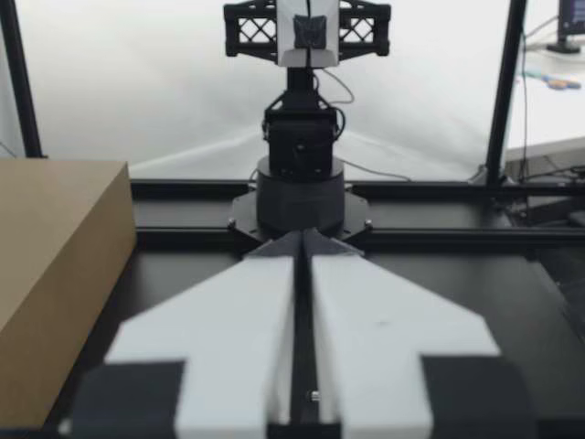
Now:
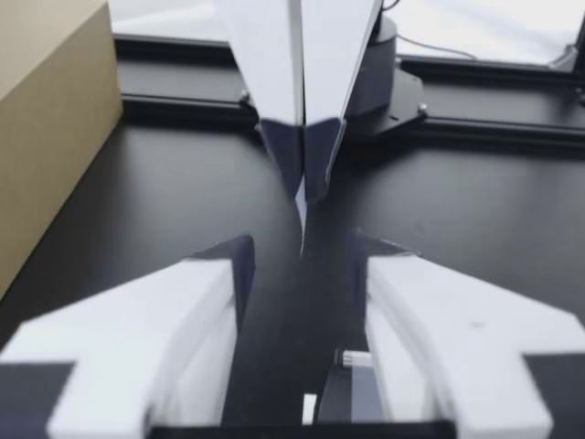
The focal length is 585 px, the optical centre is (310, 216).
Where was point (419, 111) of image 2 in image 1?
[365, 225]
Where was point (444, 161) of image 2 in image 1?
[388, 262]
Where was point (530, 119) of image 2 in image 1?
[454, 225]
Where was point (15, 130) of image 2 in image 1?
[73, 260]
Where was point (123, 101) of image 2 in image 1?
[137, 233]
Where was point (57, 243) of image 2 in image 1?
[98, 343]
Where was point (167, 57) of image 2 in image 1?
[166, 194]
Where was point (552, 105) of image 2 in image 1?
[474, 213]
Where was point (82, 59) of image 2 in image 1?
[112, 206]
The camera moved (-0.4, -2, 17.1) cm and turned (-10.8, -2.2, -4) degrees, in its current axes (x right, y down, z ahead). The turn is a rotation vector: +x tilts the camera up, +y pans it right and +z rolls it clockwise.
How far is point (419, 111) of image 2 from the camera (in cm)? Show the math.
In image 1: (365, 225)
Lens distortion: small
Corrected for the turn = (365, 225) rotated by (10.8, 2.2, 4) degrees = (392, 118)
Shift in x = 392 - 419 = -27 px
Pixels from centre = 392 - 310 = 82 px
Depth = (focal length · move right - pixels from centre · move ahead) / shift = (585 · (-0.4) - 82 · 17.1) / (-27) = (-234 - 1402.2) / (-27) = -1636.2 / (-27) = 60.6 cm
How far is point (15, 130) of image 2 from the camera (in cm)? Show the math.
In image 1: (73, 260)
Lens distortion: small
Corrected for the turn = (73, 260) rotated by (10.8, 2.2, 4) degrees = (99, 134)
Shift in x = 99 - 15 = 84 px
Pixels from centre = 99 - 310 = -211 px
Depth = (focal length · move right - pixels from centre · move ahead) / shift = (585 · (-0.4) - (-211) · 17.1) / 84 = (-234 - (-3608.1)) / 84 = 3374.1 / 84 = 40.2 cm
